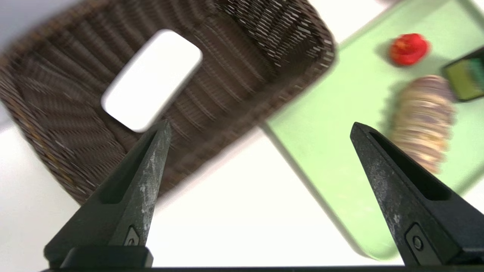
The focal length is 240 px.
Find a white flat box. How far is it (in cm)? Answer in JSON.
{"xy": [151, 79], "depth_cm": 29.8}
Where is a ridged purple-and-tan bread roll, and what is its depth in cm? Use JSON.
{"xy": [423, 117], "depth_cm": 31.0}
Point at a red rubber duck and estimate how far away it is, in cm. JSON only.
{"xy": [408, 48], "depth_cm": 33.2}
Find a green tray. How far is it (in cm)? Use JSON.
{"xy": [340, 105], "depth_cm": 34.9}
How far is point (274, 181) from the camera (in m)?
0.329
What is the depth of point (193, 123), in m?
0.327
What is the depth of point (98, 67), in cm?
29.7
